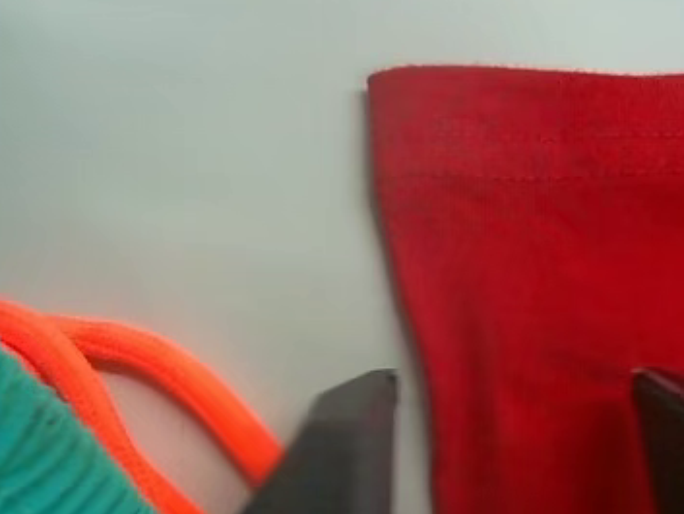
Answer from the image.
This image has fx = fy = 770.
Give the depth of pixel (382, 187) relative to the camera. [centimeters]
Around 11.7 cm
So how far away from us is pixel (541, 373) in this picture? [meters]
Around 0.099 m
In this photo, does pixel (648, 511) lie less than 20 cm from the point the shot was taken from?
Yes
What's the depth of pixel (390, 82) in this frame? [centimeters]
Around 13.0 cm
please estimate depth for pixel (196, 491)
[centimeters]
Around 9.9 cm
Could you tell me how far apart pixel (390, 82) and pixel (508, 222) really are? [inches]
Around 1.4 in
